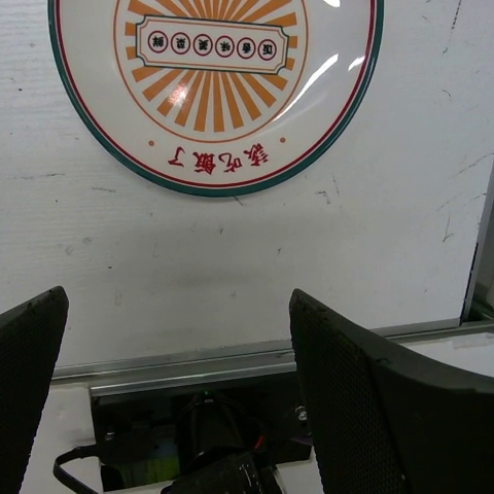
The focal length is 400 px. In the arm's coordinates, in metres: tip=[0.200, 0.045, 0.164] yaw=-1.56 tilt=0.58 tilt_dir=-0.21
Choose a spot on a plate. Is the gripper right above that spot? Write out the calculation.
Plate: pixel (214, 83)
Going straight down, the gripper lands at: (156, 208)
Error right in the picture: about 0.038 m
Error up in the picture: about 0.085 m
Picture right, in the arm's axes = (cos(yaw), sin(yaw)) = (cos(-1.56), sin(-1.56)) = (0.011, -1.000)
Picture up, in the arm's axes = (-sin(yaw), cos(yaw)) = (1.000, 0.011)
Move = error right * picture right + error up * picture up = 0.038 * (0.011, -1.000) + 0.085 * (1.000, 0.011) = (0.085, -0.037) m
New position = tip + move = (0.200, 0.045) + (0.085, -0.037) = (0.285, 0.008) m
Length of the move = sqrt(0.085^2 + (-0.037)^2) = 0.093 m
Lined up (within 0.02 m)? 0.093 >= 0.02, so no
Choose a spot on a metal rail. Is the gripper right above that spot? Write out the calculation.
Metal rail: pixel (255, 360)
Going straight down, the gripper lands at: (156, 208)
Error right in the picture: about 0.084 m
Error up in the picture: about -0.139 m
Picture right, in the arm's axes = (cos(yaw), sin(yaw)) = (cos(-1.56), sin(-1.56)) = (0.011, -1.000)
Picture up, in the arm's axes = (-sin(yaw), cos(yaw)) = (1.000, 0.011)
Move = error right * picture right + error up * picture up = 0.084 * (0.011, -1.000) + (-0.139) * (1.000, 0.011) = (-0.138, -0.086) m
New position = tip + move = (0.200, 0.045) + (-0.138, -0.086) = (0.062, -0.041) m
Length of the move = sqrt((-0.138)^2 + (-0.086)^2) = 0.163 m
Lined up (within 0.02 m)? 0.163 >= 0.02, so no
